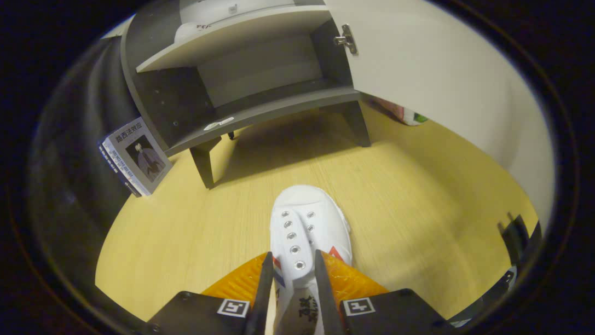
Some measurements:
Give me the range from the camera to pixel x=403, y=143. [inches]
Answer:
12.6 in
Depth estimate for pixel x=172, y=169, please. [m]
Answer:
0.526 m
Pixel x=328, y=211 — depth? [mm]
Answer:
189 mm
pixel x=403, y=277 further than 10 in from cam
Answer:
No
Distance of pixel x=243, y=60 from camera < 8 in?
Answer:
No
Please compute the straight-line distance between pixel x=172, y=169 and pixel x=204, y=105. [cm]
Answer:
28.3 cm
